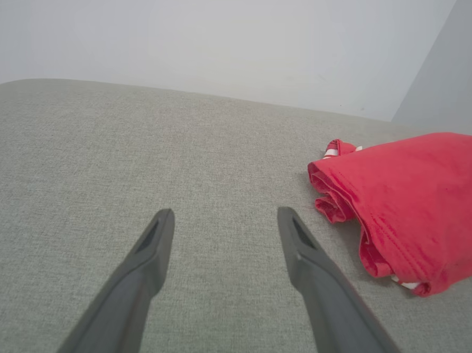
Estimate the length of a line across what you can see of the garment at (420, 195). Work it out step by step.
Actual span ≈ 13.7 cm
Edges: (398, 141), (456, 281)
Span in the image = √((456 - 398)² + (281 - 141)²) = 152 px
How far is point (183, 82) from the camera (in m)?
0.68
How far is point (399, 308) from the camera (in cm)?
19.3
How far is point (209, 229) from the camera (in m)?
0.22
